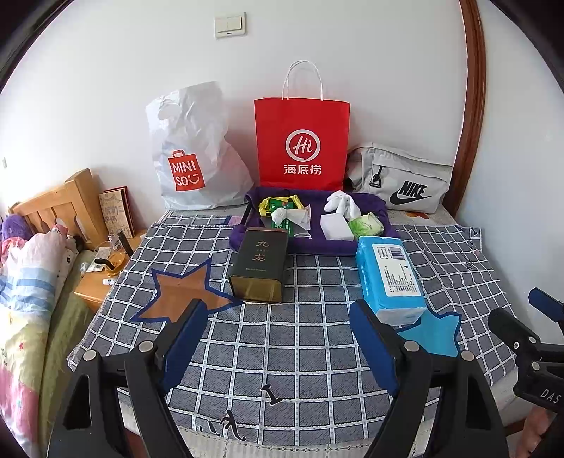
Using a camera-centered coordinate system with x right, y down, z forward, where is the yellow-green packet, in meters?
(0.001, -0.092, 0.495)
Estimate the offset from the camera to the brown star in meters, expressed along x right, y down, z forward.
(-0.172, 0.091, 0.345)
